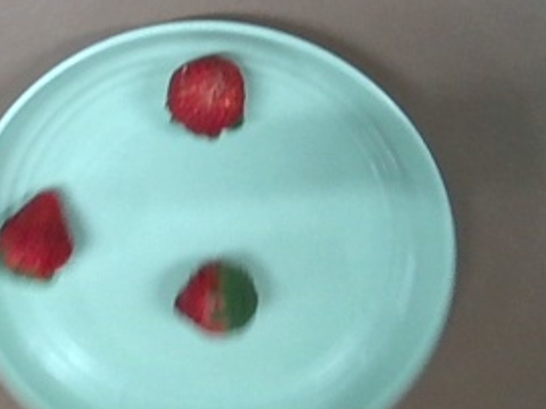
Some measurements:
Query: Kindly provide the distance between the strawberry at 208,89 and the plate at 325,196.
Result: about 69 mm
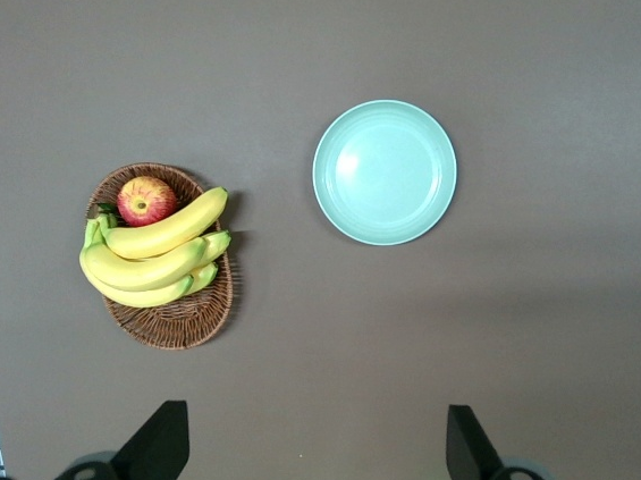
Query: Kindly provide the distance between the red-yellow apple at 146,201 and the plate at 384,167.
Result: about 330 mm
